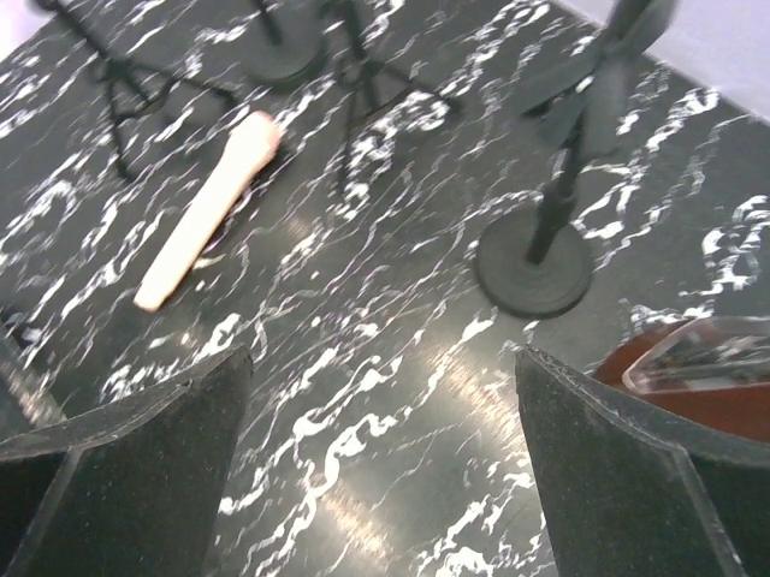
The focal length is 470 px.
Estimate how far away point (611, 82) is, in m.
0.191
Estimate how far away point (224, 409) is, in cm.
12.6
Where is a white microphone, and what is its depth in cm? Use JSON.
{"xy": [253, 143], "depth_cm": 49.0}
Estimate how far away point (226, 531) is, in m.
0.428
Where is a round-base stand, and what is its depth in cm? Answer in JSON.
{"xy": [531, 291], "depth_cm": 42.9}
